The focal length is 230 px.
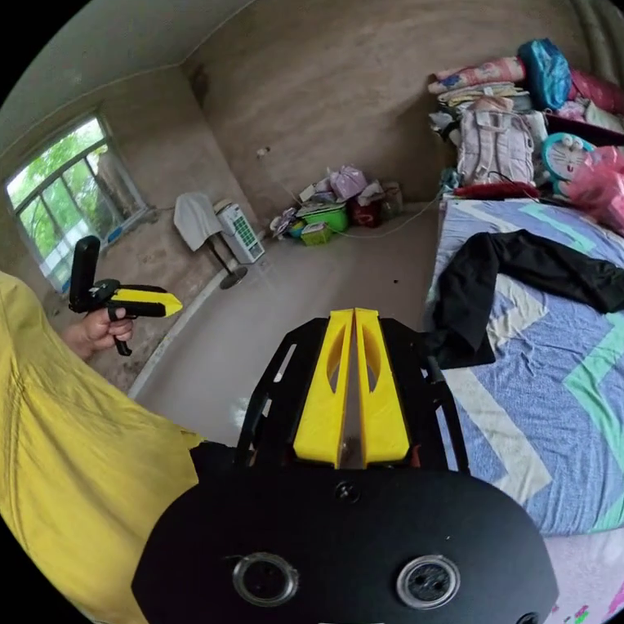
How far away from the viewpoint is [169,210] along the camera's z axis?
2.163 m

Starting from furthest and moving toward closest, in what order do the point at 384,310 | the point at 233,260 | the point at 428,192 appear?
the point at 233,260 > the point at 428,192 > the point at 384,310

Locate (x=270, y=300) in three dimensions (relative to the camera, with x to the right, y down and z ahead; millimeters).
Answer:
(-384, -110, 2120)

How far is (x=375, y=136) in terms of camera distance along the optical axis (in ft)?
5.968

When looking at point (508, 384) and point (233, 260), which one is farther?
point (233, 260)

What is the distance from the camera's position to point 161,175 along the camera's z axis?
200.1 cm

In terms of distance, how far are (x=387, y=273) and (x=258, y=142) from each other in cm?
220.4

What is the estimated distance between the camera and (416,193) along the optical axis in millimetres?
2053

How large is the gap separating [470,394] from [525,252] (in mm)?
432

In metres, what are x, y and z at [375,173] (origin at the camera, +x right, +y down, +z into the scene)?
(0.620, -1.456, 2.098)

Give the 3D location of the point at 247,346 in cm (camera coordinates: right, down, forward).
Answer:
(-53.1, 27.6, 183.4)

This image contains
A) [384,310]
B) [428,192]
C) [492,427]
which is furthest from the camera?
[428,192]

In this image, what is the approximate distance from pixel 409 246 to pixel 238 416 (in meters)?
1.892

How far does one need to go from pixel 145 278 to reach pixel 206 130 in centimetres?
196.6

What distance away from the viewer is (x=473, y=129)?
72.6 centimetres

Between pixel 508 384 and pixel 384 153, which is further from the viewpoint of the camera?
pixel 384 153

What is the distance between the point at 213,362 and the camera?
187.7 centimetres

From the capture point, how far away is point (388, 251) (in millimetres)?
1897

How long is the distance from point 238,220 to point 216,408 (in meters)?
2.028

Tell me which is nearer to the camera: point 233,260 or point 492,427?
point 492,427

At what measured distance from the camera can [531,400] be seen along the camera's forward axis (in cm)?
26.0

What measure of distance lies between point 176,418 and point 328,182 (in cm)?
262.6

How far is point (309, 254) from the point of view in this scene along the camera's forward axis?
240.3 centimetres
